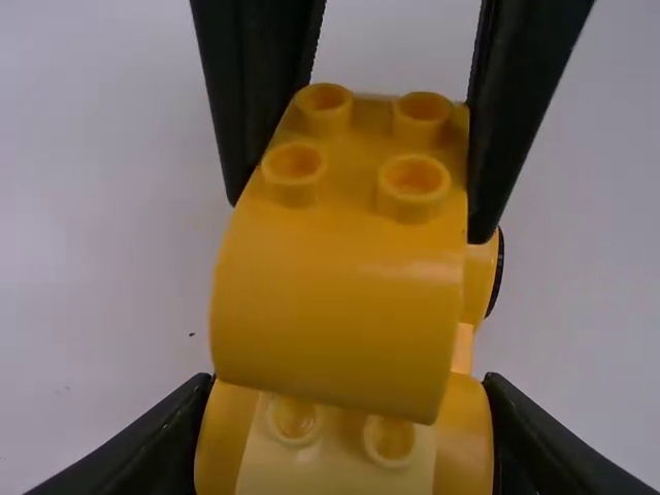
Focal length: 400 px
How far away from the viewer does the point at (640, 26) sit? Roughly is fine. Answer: around 22 centimeters
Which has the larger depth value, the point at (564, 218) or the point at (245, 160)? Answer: the point at (564, 218)
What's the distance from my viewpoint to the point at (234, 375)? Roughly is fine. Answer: around 6 centimeters
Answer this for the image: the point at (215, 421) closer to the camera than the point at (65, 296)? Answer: yes
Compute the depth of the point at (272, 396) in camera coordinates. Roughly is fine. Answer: around 6 centimeters
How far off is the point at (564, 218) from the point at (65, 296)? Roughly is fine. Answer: around 17 centimeters
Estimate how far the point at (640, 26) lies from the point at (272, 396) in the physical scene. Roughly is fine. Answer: around 27 centimeters
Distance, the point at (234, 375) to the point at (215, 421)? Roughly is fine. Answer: around 2 centimeters
